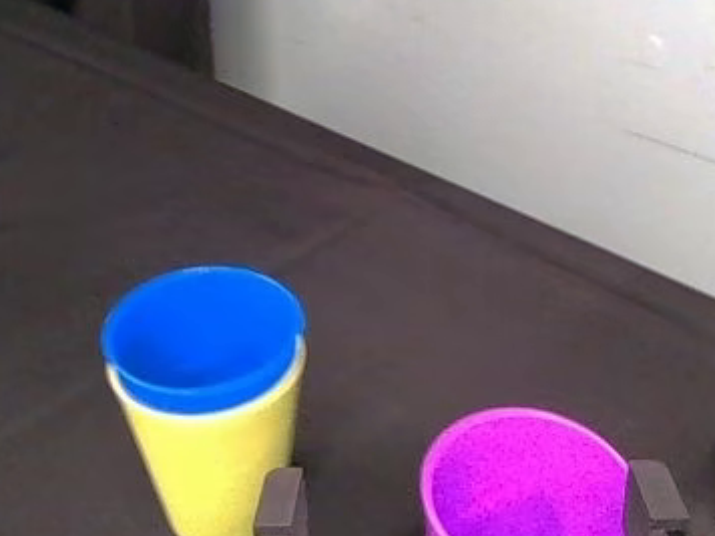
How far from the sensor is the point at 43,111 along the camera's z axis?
0.604m

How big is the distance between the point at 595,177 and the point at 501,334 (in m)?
0.396

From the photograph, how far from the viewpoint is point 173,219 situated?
1.598 ft

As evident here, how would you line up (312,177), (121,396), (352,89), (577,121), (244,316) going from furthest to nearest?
1. (352,89)
2. (577,121)
3. (312,177)
4. (244,316)
5. (121,396)

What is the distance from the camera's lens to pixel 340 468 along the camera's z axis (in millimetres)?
335

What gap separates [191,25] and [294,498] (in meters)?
0.761

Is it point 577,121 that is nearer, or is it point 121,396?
point 121,396

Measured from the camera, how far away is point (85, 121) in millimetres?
590

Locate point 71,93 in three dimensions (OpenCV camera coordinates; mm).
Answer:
(-222, -137, 628)

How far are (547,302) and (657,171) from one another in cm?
33.7

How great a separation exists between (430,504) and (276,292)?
96mm

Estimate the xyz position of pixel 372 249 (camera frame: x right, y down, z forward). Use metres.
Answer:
(0.009, -0.011, 0.463)

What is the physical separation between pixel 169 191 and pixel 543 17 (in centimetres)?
39.8

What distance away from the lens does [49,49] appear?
699 millimetres

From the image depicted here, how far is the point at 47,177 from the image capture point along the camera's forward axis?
0.524 meters

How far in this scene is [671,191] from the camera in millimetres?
697

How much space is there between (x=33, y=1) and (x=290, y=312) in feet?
2.176

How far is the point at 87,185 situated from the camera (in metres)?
0.518

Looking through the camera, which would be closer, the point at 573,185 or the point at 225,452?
the point at 225,452

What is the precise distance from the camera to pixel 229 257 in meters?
0.457

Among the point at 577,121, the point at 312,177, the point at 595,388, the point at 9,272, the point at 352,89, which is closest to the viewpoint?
the point at 595,388

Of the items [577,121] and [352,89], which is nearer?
[577,121]

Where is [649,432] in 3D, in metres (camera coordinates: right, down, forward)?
(0.132, 0.075, 0.352)
